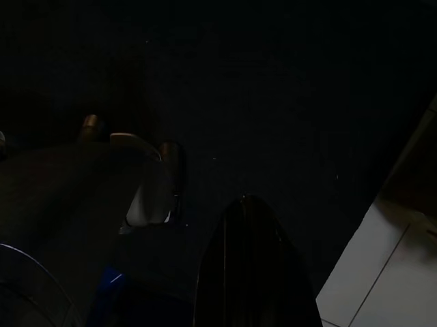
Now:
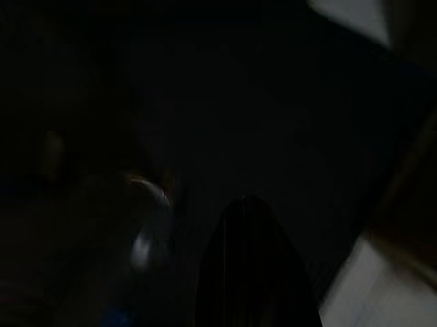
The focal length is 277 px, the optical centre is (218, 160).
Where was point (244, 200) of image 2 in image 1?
on the gripper
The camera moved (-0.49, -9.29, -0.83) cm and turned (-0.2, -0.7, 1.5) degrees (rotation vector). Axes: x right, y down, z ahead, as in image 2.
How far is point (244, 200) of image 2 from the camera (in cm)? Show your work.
In image 1: it moves with the camera, so can't triangulate
Estimated depth ≈ 9.9 cm
